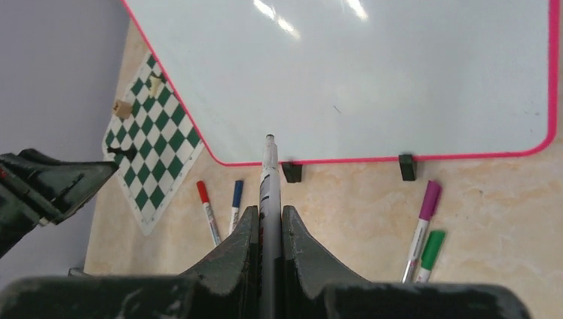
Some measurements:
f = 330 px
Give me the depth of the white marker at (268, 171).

Approx. 16.0 centimeters

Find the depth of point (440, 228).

Approx. 33.6 centimeters

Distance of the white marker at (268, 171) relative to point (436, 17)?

Approx. 18.9 centimeters

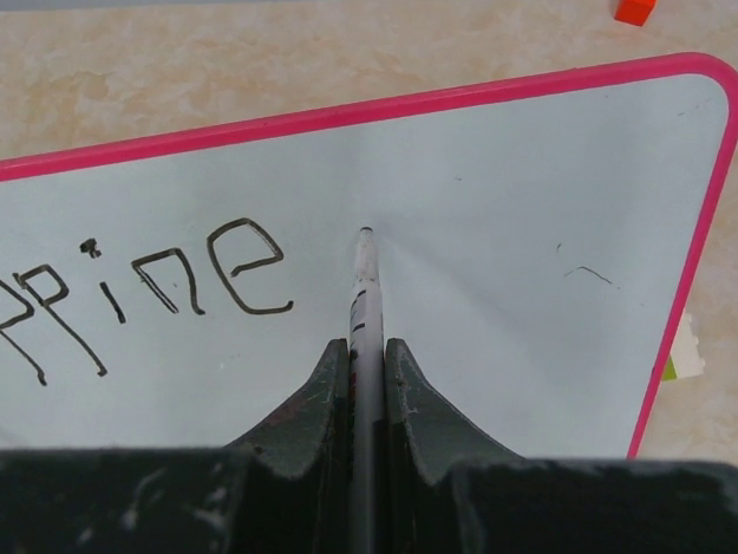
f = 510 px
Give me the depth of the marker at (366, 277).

Approx. 16.0 centimeters

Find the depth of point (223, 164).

Approx. 17.4 centimeters

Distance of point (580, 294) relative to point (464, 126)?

Approx. 9.6 centimeters

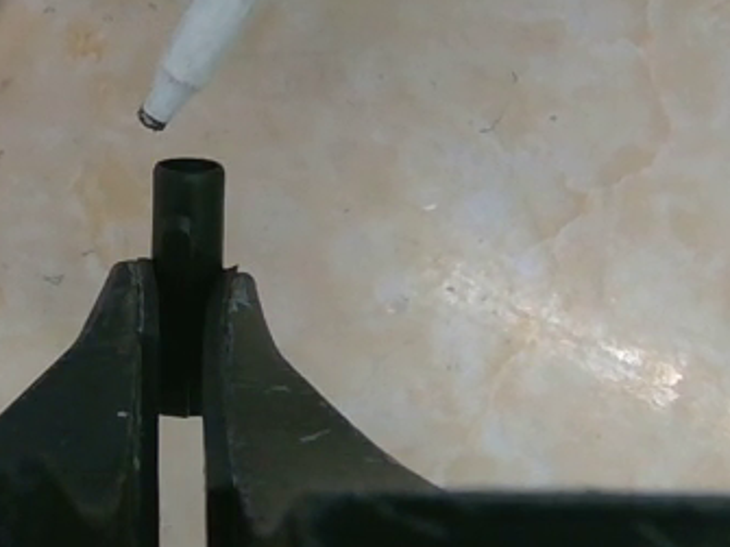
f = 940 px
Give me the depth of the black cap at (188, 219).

Approx. 13.1 centimeters

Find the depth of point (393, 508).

Approx. 3.5 centimeters

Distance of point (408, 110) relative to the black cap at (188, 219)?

Approx. 14.4 centimeters

